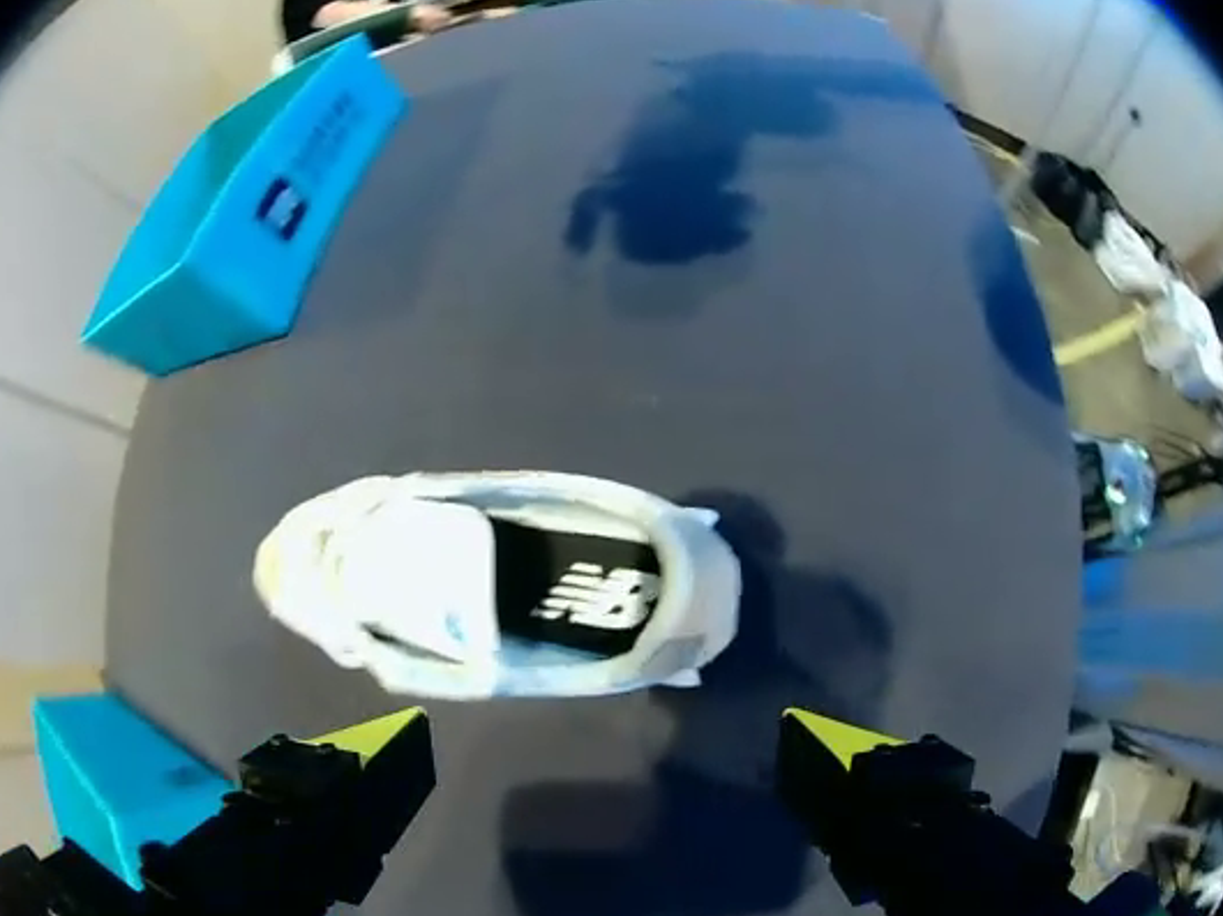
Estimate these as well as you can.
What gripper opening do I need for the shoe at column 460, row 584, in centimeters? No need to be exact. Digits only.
9
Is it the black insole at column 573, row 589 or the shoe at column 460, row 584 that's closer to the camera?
shoe
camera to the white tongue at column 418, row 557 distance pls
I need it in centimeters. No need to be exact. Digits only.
18
